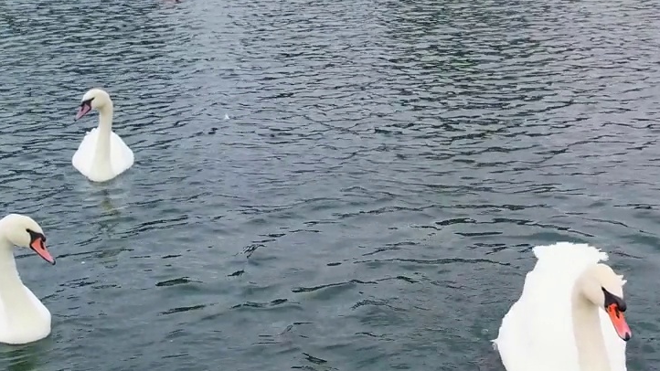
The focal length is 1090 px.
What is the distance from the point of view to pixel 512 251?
12.4 meters

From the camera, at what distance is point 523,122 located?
702 inches

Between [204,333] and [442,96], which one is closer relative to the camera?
[204,333]

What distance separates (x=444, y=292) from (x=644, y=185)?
14.5 ft

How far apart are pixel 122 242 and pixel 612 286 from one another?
6844mm

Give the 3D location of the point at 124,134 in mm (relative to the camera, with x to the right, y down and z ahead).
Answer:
(-3262, -814, 17672)

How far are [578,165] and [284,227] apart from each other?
15.3 ft

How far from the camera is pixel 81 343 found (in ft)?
35.0

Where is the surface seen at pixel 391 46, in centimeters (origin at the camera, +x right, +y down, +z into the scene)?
(142, -321, 2491)

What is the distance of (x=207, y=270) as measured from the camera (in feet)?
40.0

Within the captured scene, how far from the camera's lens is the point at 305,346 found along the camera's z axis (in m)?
10.4

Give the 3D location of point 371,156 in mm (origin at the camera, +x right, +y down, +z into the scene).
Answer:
(621, -429, 16157)

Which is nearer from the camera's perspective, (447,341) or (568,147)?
(447,341)

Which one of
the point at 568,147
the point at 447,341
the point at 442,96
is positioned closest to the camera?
the point at 447,341

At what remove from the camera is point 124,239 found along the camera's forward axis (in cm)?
1322

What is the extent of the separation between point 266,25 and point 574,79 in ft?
32.1

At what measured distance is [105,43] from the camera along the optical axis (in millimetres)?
25899

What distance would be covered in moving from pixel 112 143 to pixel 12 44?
11414 mm

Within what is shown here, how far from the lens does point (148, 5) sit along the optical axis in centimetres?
3163

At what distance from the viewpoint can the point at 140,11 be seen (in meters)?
30.7

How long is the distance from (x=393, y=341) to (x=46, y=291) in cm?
390

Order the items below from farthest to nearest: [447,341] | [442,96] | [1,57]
1. [1,57]
2. [442,96]
3. [447,341]
